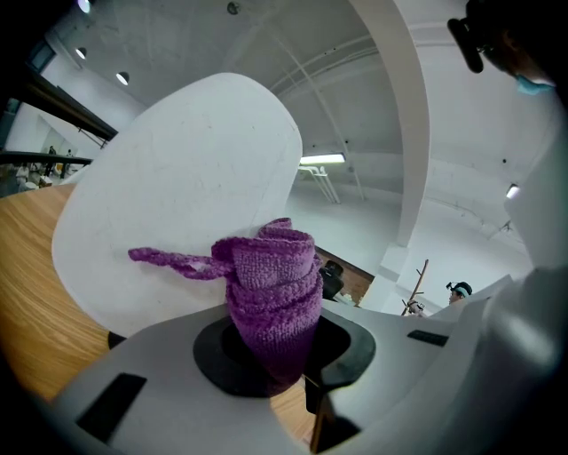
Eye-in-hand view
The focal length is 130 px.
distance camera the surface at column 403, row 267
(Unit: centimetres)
190.7 cm
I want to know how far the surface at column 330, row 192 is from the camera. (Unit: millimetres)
3441 mm
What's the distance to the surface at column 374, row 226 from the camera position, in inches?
111.6 in
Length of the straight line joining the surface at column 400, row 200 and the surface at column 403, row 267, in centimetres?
153.3 cm
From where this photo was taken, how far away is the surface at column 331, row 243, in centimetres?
337.2 cm
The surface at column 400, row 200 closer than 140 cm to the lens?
nope
